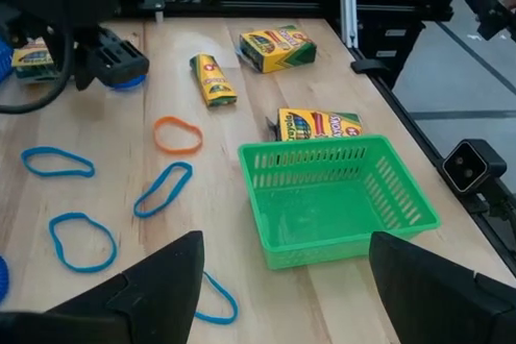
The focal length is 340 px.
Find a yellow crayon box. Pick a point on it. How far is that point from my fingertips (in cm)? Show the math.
Where the fingertips would meet: pixel (290, 249), depth ~ 11.0 cm
Yellow crayon box: pixel (278, 48), depth ~ 49.7 cm
Ahead = object depth - fingertip depth = 49.7 - 11.0 = 38.7 cm
Right of the fingertips ~ 1.9 cm
Down from the fingertips ~ -22.9 cm
Total distance = sqrt(ahead**2 + right**2 + down**2) = sqrt(38.7**2 + 1.9**2 + (-22.9)**2) = 45.0 cm
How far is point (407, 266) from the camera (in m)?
0.085
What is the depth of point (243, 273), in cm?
29.0
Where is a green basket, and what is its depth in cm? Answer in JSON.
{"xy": [334, 189], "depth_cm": 36.1}
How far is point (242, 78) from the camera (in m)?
0.482
